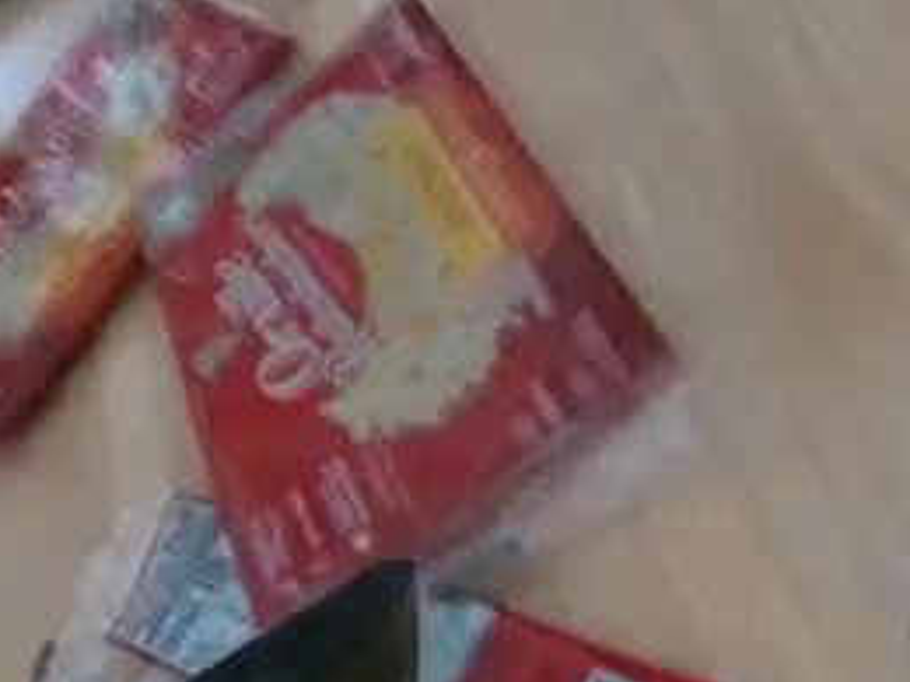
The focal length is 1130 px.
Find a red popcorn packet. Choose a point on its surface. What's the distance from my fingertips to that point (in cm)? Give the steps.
Where the fingertips would meet: pixel (665, 601), depth ≈ 10.9 cm
Red popcorn packet: pixel (414, 334), depth ≈ 25.8 cm
Ahead = object depth - fingertip depth = 25.8 - 10.9 = 14.9 cm
Right of the fingertips ≈ -4.3 cm
Down from the fingertips ≈ -3.6 cm
Distance = √(ahead² + right² + down²) = √(14.9² + (-4.3)² + (-3.6)²) = 15.9 cm
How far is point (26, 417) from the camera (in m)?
0.346
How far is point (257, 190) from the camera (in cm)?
30.5
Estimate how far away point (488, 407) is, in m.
0.241
